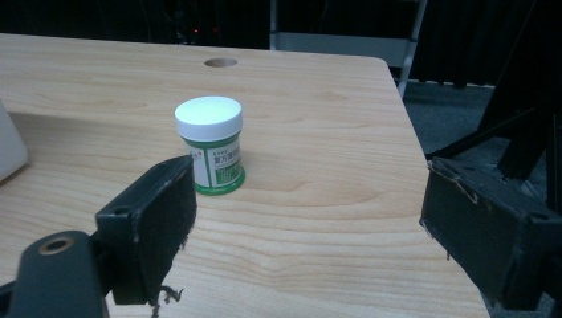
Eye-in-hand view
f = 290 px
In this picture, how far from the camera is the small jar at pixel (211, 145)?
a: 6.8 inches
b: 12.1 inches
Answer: a
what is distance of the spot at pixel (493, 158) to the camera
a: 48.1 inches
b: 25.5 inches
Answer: a
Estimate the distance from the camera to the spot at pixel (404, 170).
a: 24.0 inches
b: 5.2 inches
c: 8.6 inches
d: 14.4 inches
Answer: c
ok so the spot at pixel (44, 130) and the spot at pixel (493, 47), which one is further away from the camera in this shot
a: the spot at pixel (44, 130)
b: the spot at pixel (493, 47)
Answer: b
